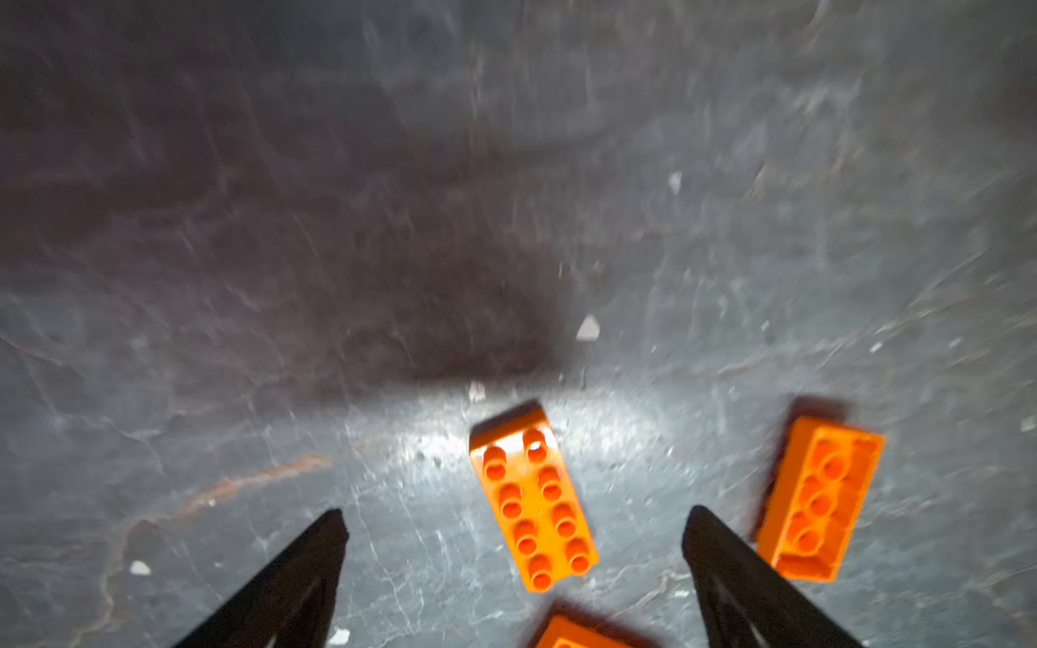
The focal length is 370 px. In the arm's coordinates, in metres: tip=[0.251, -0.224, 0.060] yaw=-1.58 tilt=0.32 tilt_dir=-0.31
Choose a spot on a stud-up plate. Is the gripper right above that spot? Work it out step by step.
Stud-up plate: pixel (533, 496)
Spot straight below the gripper: (499, 445)
Error right in the picture ≈ 0.013 m
Error up in the picture ≈ -0.021 m
Picture right, in the arm's axes = (cos(yaw), sin(yaw)) = (cos(-1.58), sin(-1.58)) = (-0.009, -1.000)
Picture up, in the arm's axes = (-sin(yaw), cos(yaw)) = (1.000, -0.009)
Move = error right × picture right + error up × picture up = 0.013 × (-0.009, -1.000) + (-0.021) × (1.000, -0.009) = (-0.021, -0.013) m
New position = tip + move = (0.251, -0.224) + (-0.021, -0.013) = (0.230, -0.237) m
Distance to move = √((-0.021)² + (-0.013)²) = 0.025 m
Lined up (within 0.02 m)? 0.025 ≥ 0.02, so no
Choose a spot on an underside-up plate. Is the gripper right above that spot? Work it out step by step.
Underside-up plate: pixel (820, 496)
Spot straight below the gripper: (499, 445)
Error right in the picture ≈ 0.135 m
Error up in the picture ≈ -0.028 m
Picture right, in the arm's axes = (cos(yaw), sin(yaw)) = (cos(-1.58), sin(-1.58)) = (-0.009, -1.000)
Picture up, in the arm's axes = (-sin(yaw), cos(yaw)) = (1.000, -0.009)
Move = error right × picture right + error up × picture up = 0.135 × (-0.009, -1.000) + (-0.028) × (1.000, -0.009) = (-0.029, -0.135) m
New position = tip + move = (0.251, -0.224) + (-0.029, -0.135) = (0.222, -0.359) m
Distance to move = √((-0.029)² + (-0.135)²) = 0.138 m
Lined up (within 0.02 m)? 0.138 ≥ 0.02, so no
